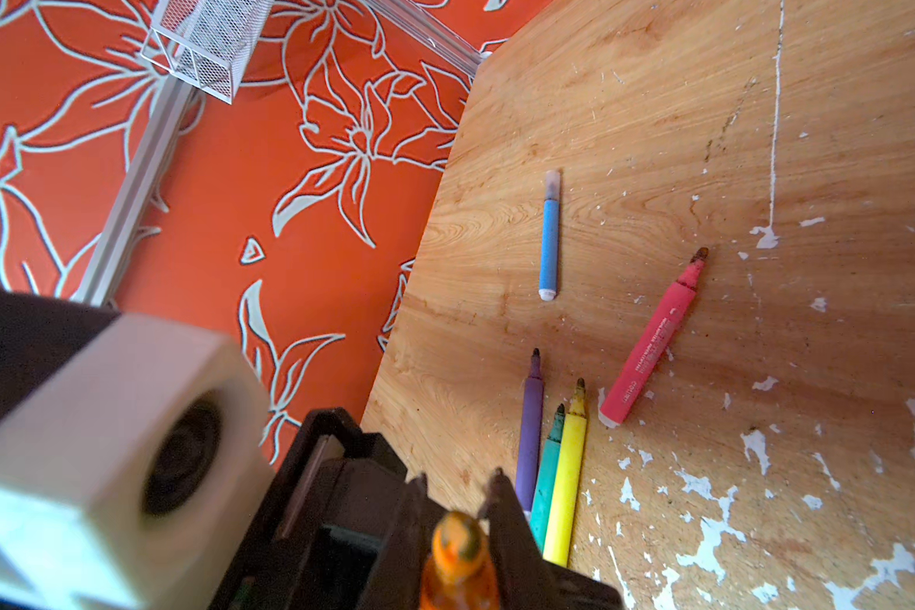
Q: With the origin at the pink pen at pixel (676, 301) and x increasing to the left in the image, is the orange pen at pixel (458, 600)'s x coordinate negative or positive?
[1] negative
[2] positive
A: 2
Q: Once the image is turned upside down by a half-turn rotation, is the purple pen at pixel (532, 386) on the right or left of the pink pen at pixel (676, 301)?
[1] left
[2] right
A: 2
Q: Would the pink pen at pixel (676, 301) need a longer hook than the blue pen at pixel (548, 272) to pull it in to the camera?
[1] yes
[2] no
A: 2
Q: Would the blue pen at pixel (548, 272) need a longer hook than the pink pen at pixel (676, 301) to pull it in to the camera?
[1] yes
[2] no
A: 1
